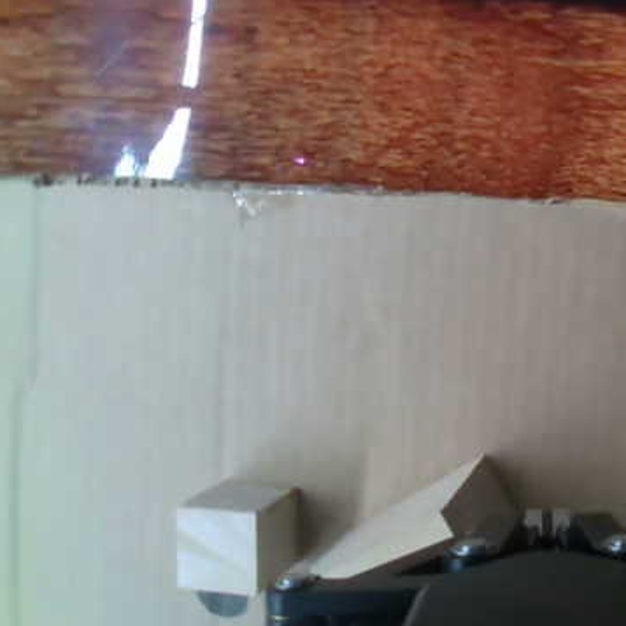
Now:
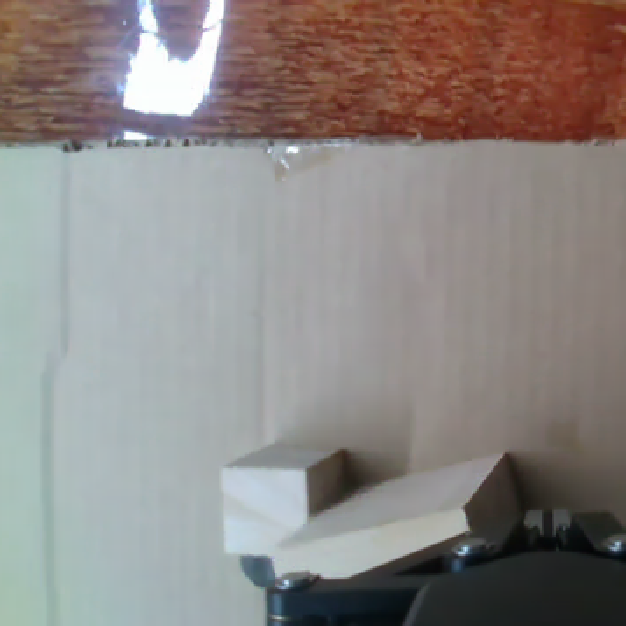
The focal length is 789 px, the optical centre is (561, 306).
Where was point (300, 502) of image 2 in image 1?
[251, 544]
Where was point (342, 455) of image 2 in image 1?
[297, 494]
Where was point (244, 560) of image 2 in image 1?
[200, 594]
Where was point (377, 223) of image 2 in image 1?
[338, 270]
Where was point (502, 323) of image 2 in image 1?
[456, 372]
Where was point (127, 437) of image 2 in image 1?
[91, 466]
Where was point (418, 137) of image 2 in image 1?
[380, 187]
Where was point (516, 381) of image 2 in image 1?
[468, 429]
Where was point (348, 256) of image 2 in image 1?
[308, 301]
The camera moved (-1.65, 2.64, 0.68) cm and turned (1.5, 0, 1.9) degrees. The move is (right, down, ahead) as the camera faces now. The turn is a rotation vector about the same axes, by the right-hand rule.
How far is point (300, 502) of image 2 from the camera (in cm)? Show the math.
Same point in image 1: (251, 544)
Lens distortion: small
Without the rotation = (251, 544) rotated by (-1.5, 0, -1.9) degrees = (257, 577)
Disparity in y = 577 - 502 = 75 px
Pixels from centre = 577 - 306 = 271 px
Depth = (focal length · move down - pixels from centre · move ahead) / disparity = (789 · 2.64 - 271 · 0.68) / 75 = (2082.96 - 184.28) / 75 = 1898.68 / 75 = 25.3 cm
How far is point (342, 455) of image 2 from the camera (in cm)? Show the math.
Same point in image 1: (297, 494)
Lens distortion: small
Without the rotation = (297, 494) rotated by (-1.5, 0, -1.9) degrees = (302, 525)
Disparity in y = 525 - 455 = 70 px
Pixels from centre = 525 - 306 = 219 px
Depth = (focal length · move down - pixels from centre · move ahead) / disparity = (789 · 2.64 - 219 · 0.68) / 70 = (2082.96 - 148.92) / 70 = 1934.04 / 70 = 27.6 cm
